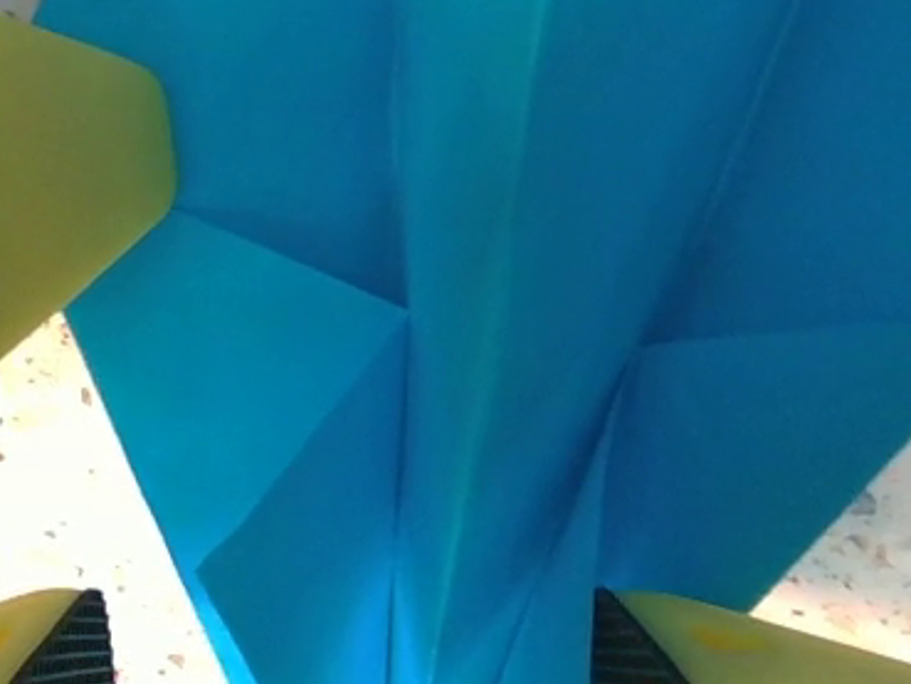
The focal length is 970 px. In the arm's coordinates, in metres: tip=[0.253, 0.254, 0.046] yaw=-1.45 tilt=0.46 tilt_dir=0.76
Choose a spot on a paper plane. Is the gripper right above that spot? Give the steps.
Paper plane: at (576, 171)
Spot straight below the gripper: (361, 613)
Error right in the picture ≈ 0.022 m
Error up in the picture ≈ 0.045 m
Picture right, in the arm's axes = (cos(yaw), sin(yaw)) = (cos(-1.45), sin(-1.45)) = (0.121, -0.993)
Picture up, in the arm's axes = (-sin(yaw), cos(yaw)) = (0.993, 0.121)
Move = error right · picture right + error up · picture up = 0.022 · (0.121, -0.993) + 0.045 · (0.993, 0.121) = (0.047, -0.016) m
Goal = tip + move = (0.253, 0.254) + (0.047, -0.016) = (0.300, 0.238) m
Distance to move = √(0.047² + (-0.016)²) = 0.050 m
Lined up (within 0.02 m)? 0.050 ≥ 0.02, so no
